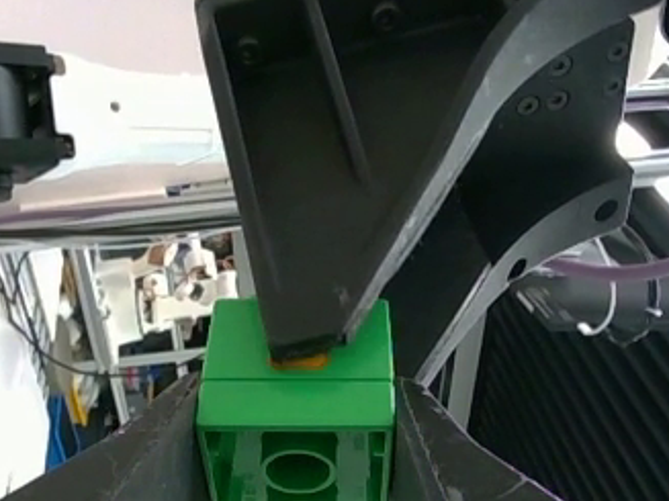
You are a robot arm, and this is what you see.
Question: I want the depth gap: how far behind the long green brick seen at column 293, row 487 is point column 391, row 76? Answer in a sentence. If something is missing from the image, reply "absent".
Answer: I'd say 3.3cm.

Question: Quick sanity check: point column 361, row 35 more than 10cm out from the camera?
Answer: Yes

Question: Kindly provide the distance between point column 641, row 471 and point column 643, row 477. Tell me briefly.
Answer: About 3.7cm, straight-line.

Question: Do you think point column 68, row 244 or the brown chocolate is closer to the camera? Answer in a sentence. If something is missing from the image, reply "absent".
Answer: absent

